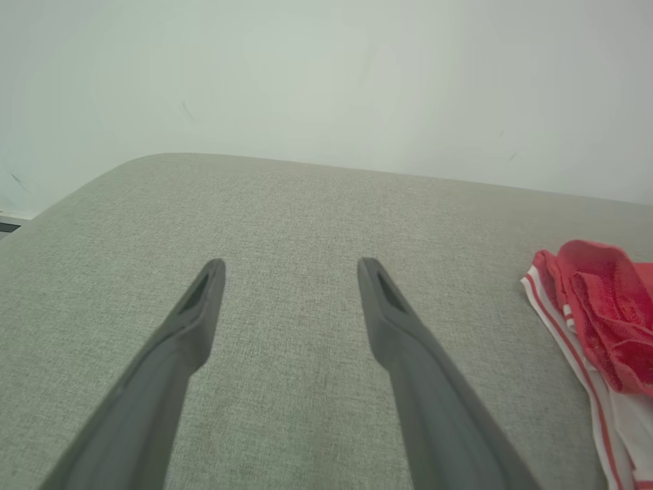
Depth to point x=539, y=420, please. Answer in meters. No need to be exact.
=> 0.19 meters.
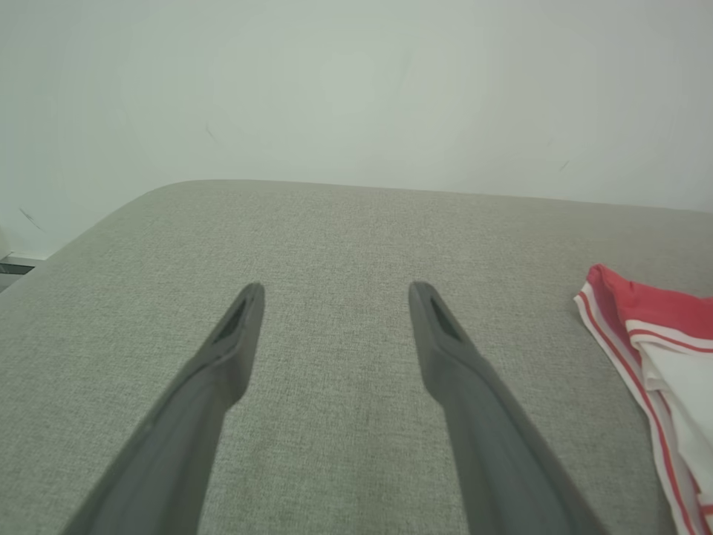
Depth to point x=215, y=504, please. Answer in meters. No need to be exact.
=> 0.17 meters.
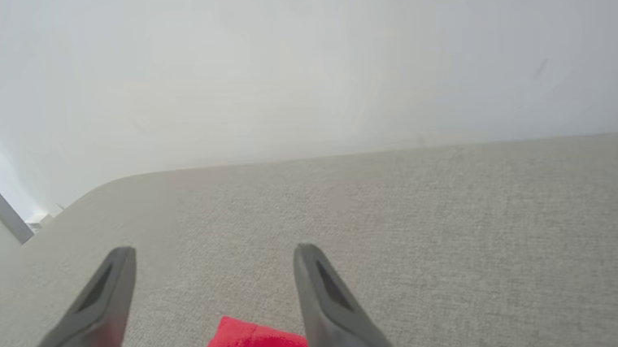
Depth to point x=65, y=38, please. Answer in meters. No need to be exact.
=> 0.65 meters.
